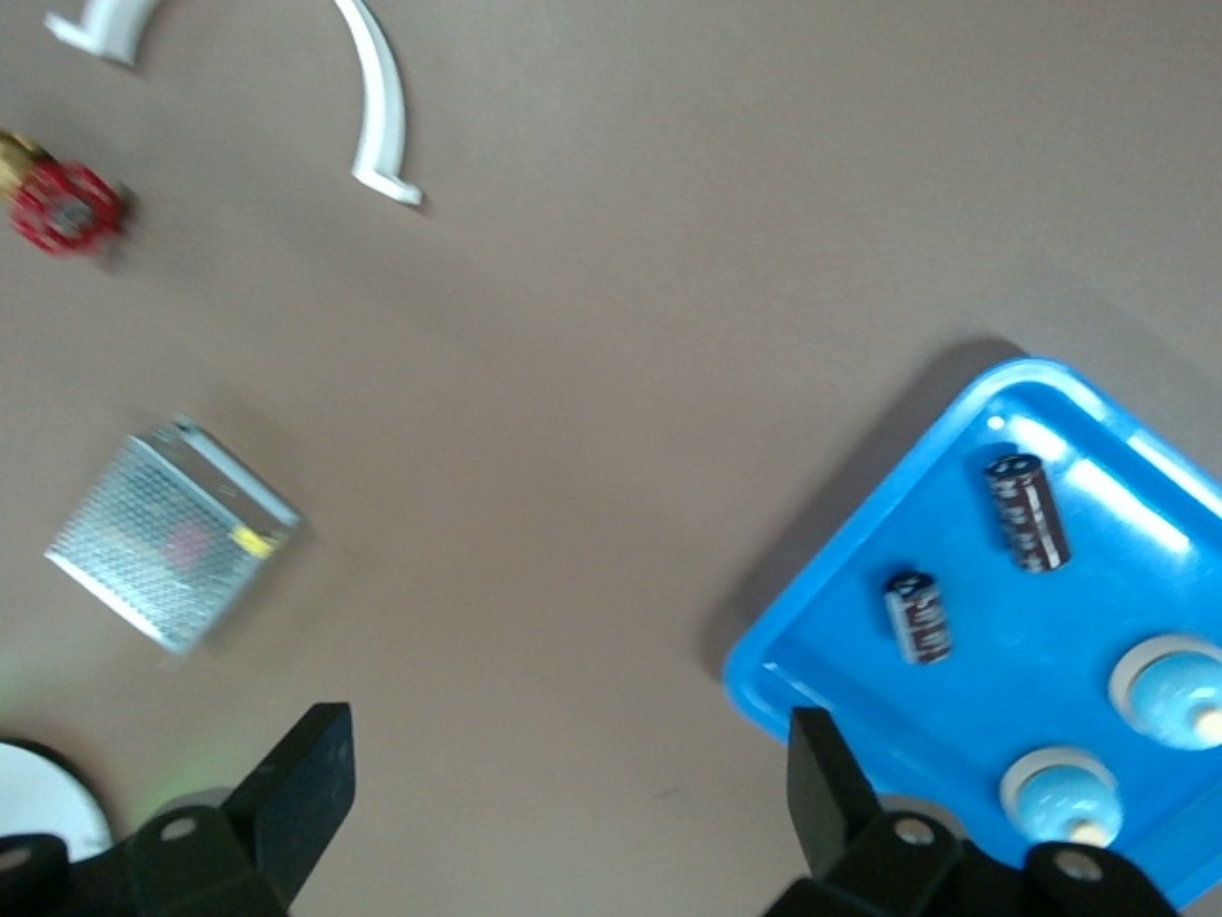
Which is further into the scene, the tray or the small red valve?
Answer:
The tray
Not the length, the width: how wide is one of the capacitors? Roughly is fine. Say it as you would aloud.
Answer:
One inch
I need the length of one of the capacitors. Roughly is fine. Say it as you would aloud.
Answer:
Two inches
